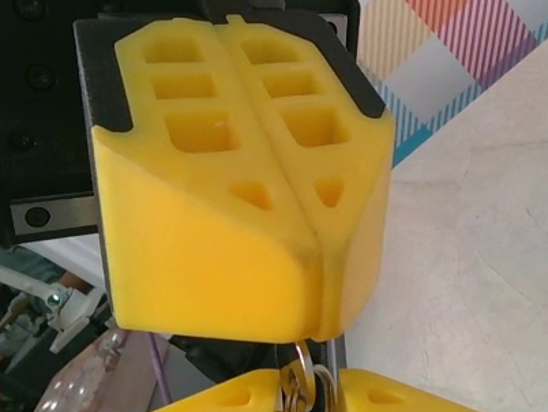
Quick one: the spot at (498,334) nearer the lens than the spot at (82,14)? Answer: no
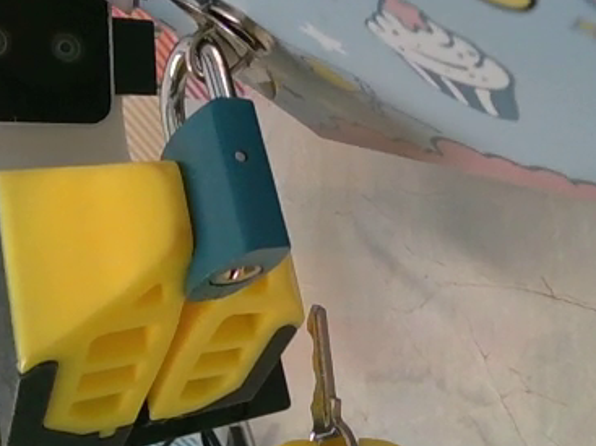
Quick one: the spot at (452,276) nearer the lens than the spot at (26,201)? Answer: no
